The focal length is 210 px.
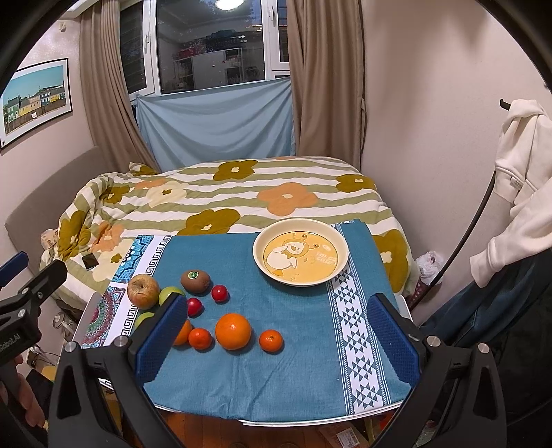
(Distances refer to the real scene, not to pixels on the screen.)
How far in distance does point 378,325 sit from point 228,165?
136.3 cm

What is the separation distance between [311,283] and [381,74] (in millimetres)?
1308

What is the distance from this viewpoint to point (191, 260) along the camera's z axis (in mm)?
468

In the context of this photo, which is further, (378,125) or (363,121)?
(363,121)

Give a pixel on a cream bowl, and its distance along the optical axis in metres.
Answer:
(299,256), 0.457 metres

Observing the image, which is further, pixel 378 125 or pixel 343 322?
pixel 378 125

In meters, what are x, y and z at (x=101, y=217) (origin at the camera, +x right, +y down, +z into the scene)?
(-0.983, -0.102, 0.885)

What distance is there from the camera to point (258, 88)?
1.299m

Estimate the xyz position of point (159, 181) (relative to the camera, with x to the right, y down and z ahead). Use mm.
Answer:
(-764, -354, 1204)

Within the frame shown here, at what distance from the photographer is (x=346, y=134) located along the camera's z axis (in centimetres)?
141.2

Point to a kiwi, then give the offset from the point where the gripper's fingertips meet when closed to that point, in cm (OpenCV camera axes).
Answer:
(195, 281), offset (-15.6, 5.1, 24.9)

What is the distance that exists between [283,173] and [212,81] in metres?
0.980

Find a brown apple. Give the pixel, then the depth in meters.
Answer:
[143, 291], 0.331 meters

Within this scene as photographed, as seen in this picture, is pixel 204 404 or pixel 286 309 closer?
pixel 204 404

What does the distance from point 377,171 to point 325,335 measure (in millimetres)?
1236

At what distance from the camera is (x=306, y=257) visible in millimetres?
454

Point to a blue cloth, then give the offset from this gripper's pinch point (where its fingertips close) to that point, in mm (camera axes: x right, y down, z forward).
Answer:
(296, 365), offset (30, 165, 153)

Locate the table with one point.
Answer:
(310, 418)

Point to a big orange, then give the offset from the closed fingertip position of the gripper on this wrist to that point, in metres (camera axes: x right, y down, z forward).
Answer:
(233,331), offset (-0.066, 0.105, 0.157)

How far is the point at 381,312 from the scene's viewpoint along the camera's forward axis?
93 mm

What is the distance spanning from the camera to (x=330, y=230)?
18.97 inches

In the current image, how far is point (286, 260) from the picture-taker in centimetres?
44.8

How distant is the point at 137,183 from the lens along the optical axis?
119.8 cm
